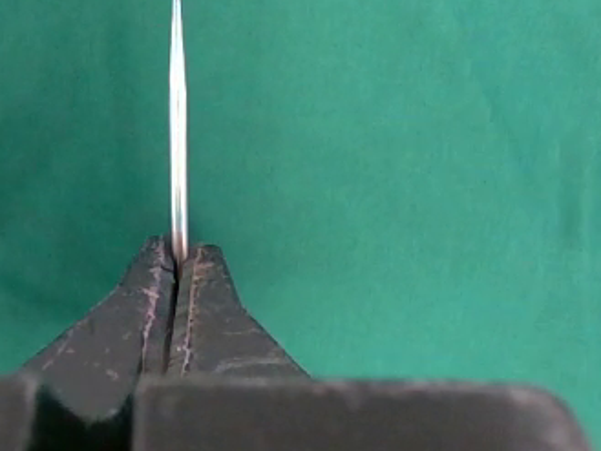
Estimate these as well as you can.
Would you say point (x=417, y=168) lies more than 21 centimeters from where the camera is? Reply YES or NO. NO
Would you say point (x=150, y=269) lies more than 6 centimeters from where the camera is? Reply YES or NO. YES
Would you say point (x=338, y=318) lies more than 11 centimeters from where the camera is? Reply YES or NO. YES
